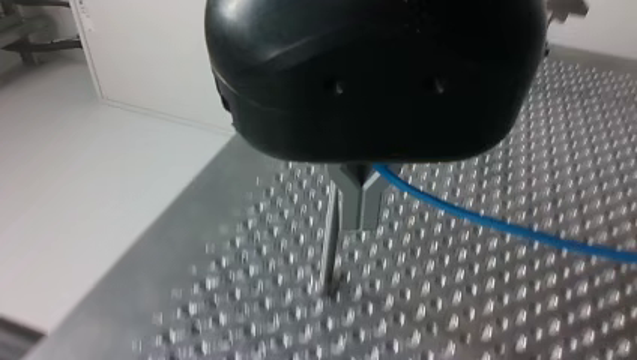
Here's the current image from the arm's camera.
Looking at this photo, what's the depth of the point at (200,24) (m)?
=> Roughly 1.353 m from the viewpoint.
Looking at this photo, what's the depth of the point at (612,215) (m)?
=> Roughly 0.373 m from the viewpoint.
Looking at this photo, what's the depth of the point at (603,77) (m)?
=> Roughly 0.576 m from the viewpoint.
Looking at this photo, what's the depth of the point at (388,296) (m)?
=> Roughly 0.292 m from the viewpoint.
